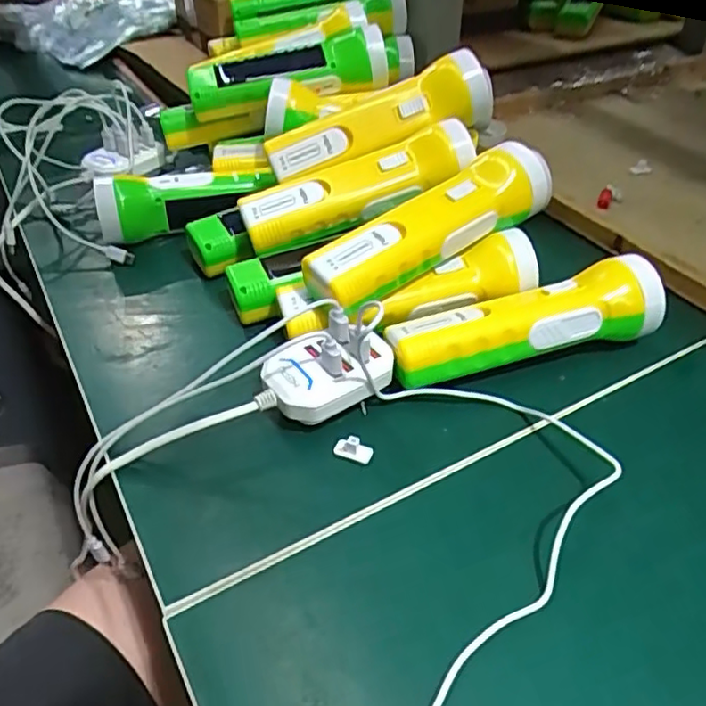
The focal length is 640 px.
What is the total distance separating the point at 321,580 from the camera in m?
0.292

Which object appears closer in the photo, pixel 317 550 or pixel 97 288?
pixel 317 550

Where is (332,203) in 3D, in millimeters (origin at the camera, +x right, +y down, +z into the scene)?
(-14, -102, 435)

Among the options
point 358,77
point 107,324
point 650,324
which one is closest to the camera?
point 650,324

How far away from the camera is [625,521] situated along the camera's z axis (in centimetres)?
30.8

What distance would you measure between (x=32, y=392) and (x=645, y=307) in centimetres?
106.8

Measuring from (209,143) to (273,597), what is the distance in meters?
0.436

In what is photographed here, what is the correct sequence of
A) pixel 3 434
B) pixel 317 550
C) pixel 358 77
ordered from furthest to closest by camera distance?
pixel 3 434, pixel 358 77, pixel 317 550

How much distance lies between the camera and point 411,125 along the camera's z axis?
0.474 meters

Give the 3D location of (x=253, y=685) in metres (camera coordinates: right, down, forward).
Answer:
(-0.041, 0.136, 0.260)

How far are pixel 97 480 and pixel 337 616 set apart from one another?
154 millimetres

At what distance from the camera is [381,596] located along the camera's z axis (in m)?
0.284

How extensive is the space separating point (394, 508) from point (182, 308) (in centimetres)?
21.9

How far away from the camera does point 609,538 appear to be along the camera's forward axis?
0.302 metres

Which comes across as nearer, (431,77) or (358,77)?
(431,77)

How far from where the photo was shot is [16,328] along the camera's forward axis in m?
1.024

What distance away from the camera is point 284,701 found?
10.03 inches

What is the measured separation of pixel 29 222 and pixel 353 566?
0.428 meters

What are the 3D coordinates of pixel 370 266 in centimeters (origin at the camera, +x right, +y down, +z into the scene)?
(1.0, -5.0, 37.4)

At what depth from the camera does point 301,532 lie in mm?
311

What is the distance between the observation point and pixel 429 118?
47.4cm

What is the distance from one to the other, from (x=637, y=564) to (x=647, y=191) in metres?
0.404
